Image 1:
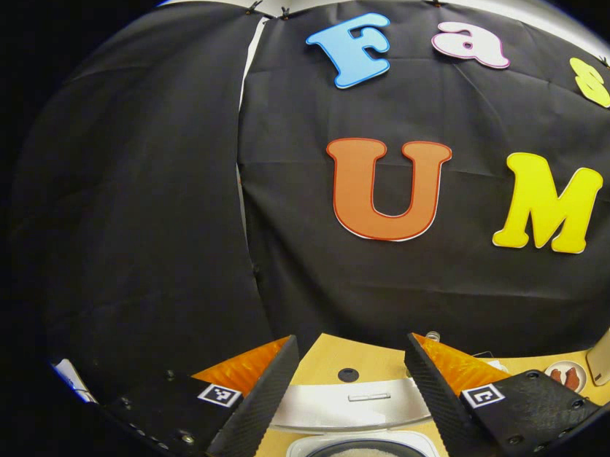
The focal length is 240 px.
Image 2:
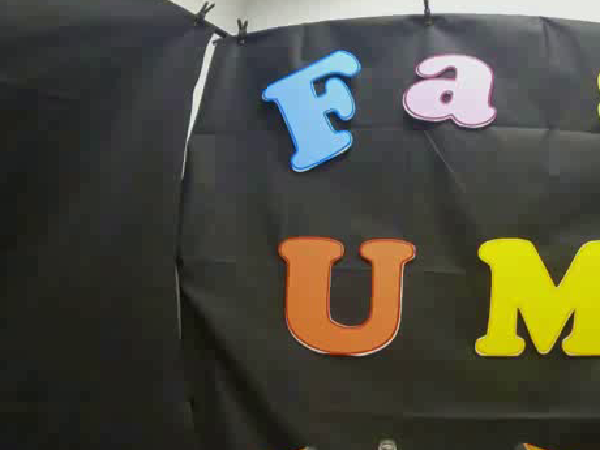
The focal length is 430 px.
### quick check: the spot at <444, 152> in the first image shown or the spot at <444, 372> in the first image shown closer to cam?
the spot at <444, 372> in the first image shown

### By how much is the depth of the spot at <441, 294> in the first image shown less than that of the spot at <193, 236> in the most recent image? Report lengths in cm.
51.4 cm

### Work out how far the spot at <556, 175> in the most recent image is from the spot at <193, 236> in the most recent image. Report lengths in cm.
85.2 cm

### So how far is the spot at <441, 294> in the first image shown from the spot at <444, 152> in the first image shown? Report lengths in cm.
41.1 cm

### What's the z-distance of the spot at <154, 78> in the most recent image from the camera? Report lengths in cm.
96.7 cm

